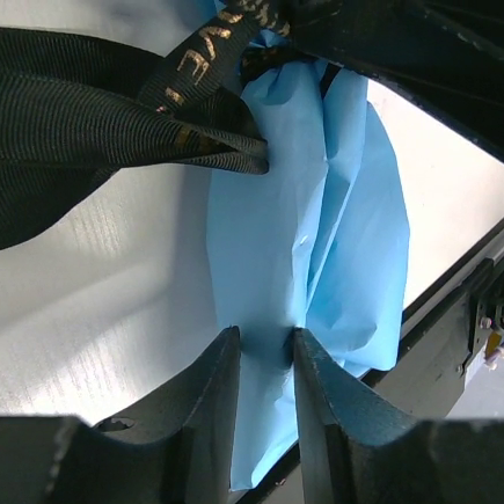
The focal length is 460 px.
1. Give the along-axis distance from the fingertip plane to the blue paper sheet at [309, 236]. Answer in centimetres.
approximately 2.1 cm
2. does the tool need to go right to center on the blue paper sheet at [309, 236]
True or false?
true
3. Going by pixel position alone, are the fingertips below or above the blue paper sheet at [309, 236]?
below
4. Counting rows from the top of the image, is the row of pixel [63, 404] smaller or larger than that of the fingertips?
larger
